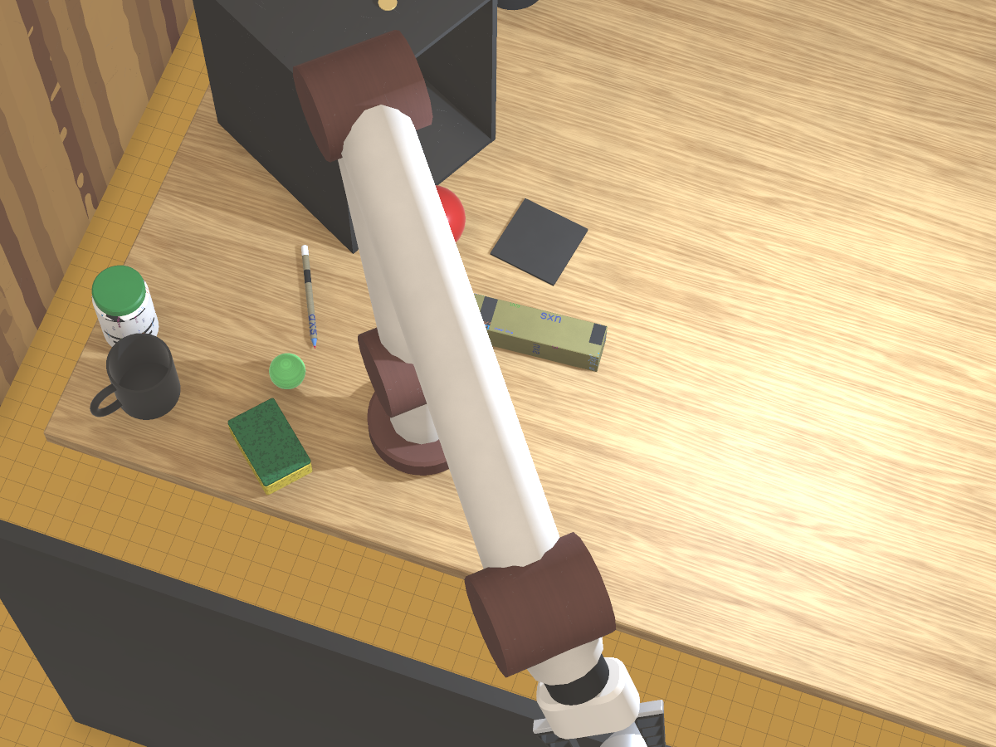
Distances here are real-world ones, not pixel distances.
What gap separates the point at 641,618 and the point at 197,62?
152.7cm

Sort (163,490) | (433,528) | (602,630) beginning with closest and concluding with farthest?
(602,630) → (433,528) → (163,490)

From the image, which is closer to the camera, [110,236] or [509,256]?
[509,256]

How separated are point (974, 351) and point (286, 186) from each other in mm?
867

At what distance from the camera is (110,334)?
2582 mm

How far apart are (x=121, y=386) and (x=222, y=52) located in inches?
16.30

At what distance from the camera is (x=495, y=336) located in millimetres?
2604

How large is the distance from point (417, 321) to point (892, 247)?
880 mm

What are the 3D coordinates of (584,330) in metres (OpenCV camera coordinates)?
(0.103, -0.051, 2.594)

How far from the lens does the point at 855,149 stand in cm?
275.1

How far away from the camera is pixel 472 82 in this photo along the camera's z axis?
2670 millimetres

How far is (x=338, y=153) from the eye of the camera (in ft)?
6.892

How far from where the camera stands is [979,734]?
7.981 ft

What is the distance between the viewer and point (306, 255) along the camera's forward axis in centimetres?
267.3

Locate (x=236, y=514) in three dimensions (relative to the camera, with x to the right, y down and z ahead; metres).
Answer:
(-0.392, 0.211, 3.272)

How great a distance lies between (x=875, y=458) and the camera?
257.3 centimetres

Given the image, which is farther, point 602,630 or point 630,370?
point 630,370

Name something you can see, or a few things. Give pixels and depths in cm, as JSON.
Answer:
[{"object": "sponge", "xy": [270, 446], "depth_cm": 253.7}, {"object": "box", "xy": [542, 333], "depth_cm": 259.2}]
